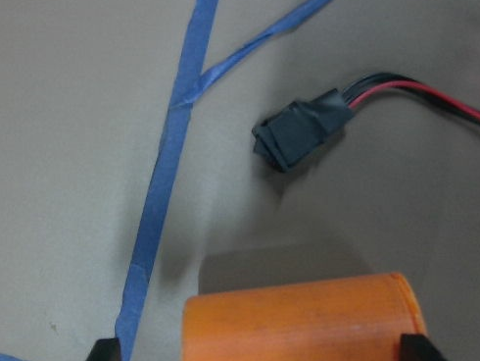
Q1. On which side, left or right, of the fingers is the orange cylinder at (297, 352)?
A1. right

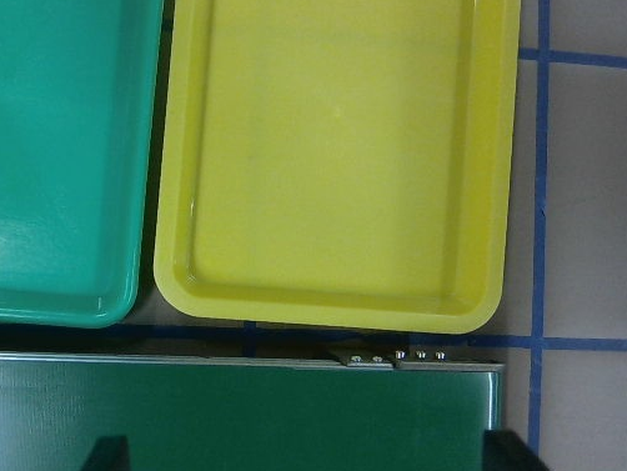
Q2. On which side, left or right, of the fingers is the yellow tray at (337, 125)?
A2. right

